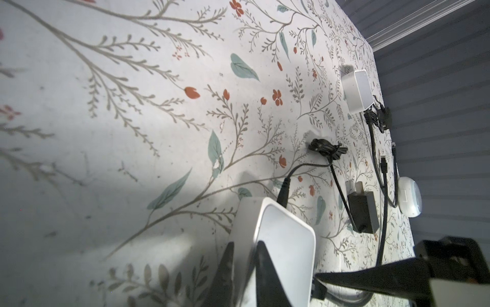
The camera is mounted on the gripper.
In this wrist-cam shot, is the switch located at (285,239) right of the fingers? Yep.
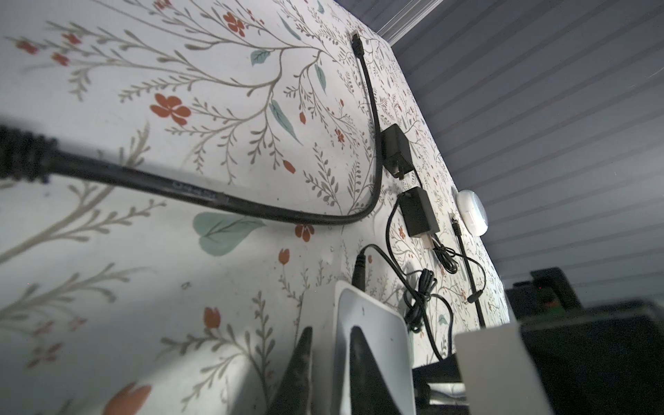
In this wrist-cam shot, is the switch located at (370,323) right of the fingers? Yep.
